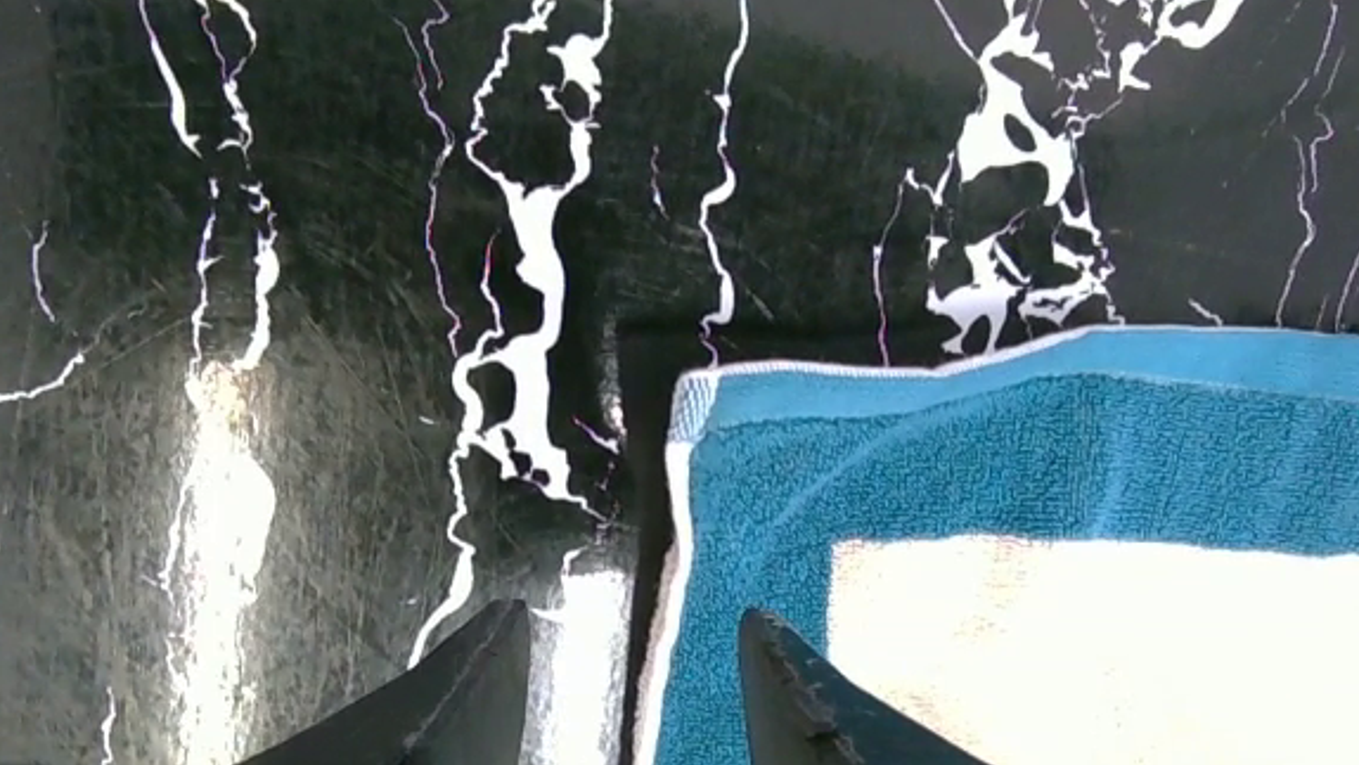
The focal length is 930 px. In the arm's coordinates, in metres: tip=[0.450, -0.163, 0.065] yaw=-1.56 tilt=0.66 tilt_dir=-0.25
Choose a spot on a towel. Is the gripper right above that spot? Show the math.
Towel: pixel (1102, 550)
Going straight down, the gripper lands at: (586, 545)
Offset right in the picture ~ 0.123 m
Offset up in the picture ~ -0.004 m
Picture right, in the arm's axes = (cos(yaw), sin(yaw)) = (cos(-1.56), sin(-1.56)) = (0.011, -1.000)
Picture up, in the arm's axes = (-sin(yaw), cos(yaw)) = (1.000, 0.011)
Move = offset right * picture right + offset up * picture up = 0.123 * (0.011, -1.000) + (-0.004) * (1.000, 0.011) = (-0.003, -0.123) m
New position = tip + move = (0.450, -0.163) + (-0.003, -0.123) = (0.447, -0.286) m
Distance to move = sqrt((-0.003)**2 + (-0.123)**2) = 0.123 m
Lined up (within 0.02 m)? 0.123 >= 0.02, so no
